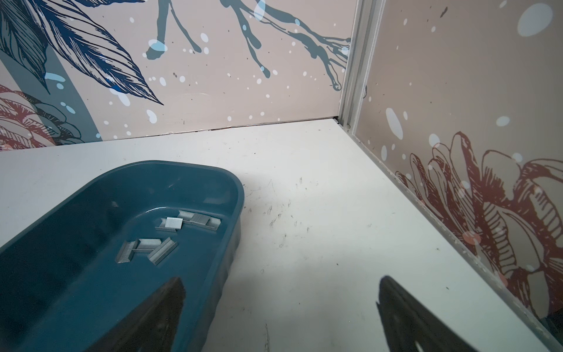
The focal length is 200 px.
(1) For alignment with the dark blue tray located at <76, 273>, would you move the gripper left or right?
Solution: left
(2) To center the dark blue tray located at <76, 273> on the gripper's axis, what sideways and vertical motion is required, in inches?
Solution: left: 7.5, down: 3.0
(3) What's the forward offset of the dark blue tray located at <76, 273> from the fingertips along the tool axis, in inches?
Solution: 2.6
